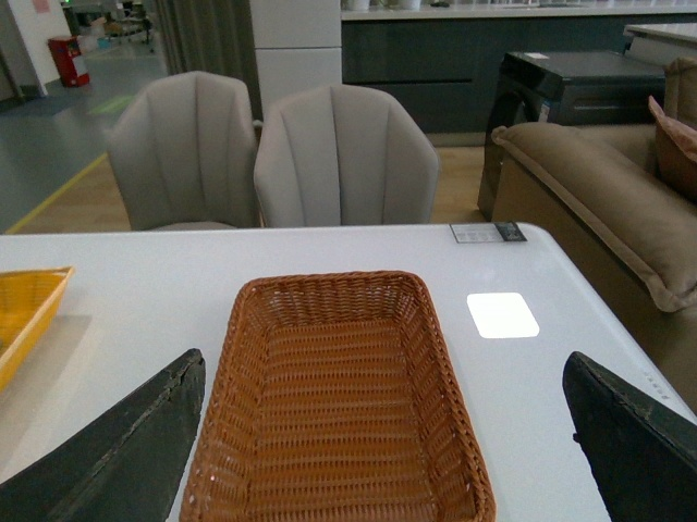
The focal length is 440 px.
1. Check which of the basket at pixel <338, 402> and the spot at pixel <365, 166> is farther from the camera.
The spot at pixel <365, 166> is the farther one.
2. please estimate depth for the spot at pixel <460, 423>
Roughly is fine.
The camera is 39 cm from the spot at pixel <460, 423>.
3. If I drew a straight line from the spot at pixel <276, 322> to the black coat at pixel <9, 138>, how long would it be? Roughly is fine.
This image doesn't seem to have a black coat in it.
